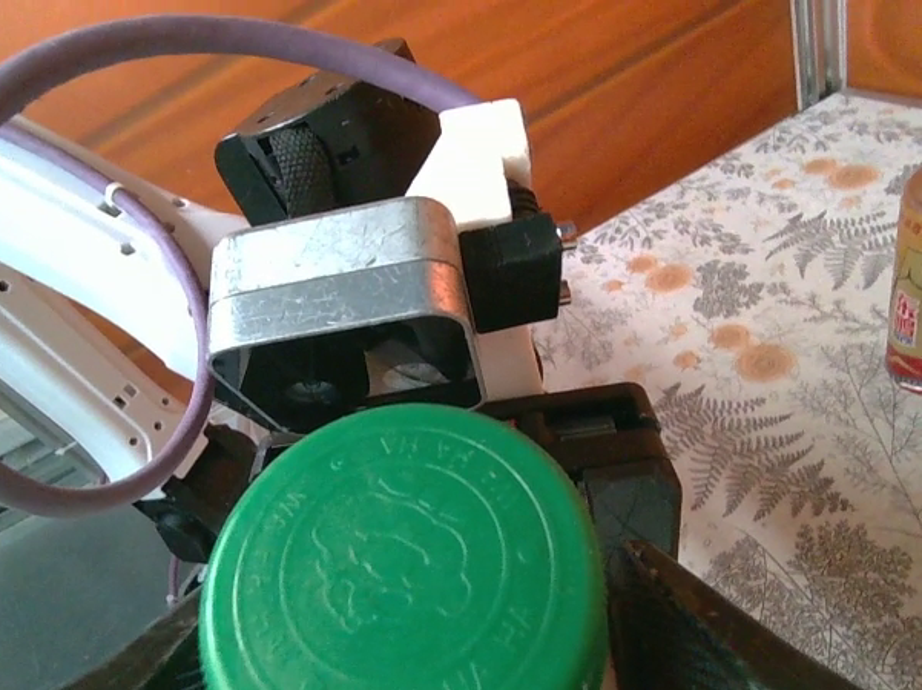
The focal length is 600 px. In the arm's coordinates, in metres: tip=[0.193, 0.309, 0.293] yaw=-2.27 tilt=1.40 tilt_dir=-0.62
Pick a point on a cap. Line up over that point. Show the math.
Cap: at (402, 522)
Where the gripper would land: (445, 573)
Error right in the image ~ 0.006 m, after correcting for the viewing angle (in raw pixels, the point is left of the landing spot)
Error up in the image ~ -0.010 m, after correcting for the viewing angle (in raw pixels, the point is above the landing spot)
Image right, in the arm's axes = (cos(yaw), sin(yaw)) = (cos(-2.27), sin(-2.27)) = (-0.644, -0.765)
Image up, in the arm's axes = (-sin(yaw), cos(yaw)) = (0.765, -0.644)
Move = error right * image right + error up * image up = 0.006 * (-0.644, -0.765) + (-0.010) * (0.765, -0.644) = (-0.012, 0.002) m
New position = tip + move = (0.193, 0.309) + (-0.012, 0.002) = (0.181, 0.311) m
Length of the move = sqrt((-0.012)**2 + 0.002**2) = 0.012 m
Already lined up (within 0.02 m)? 0.012 < 0.02, so yes
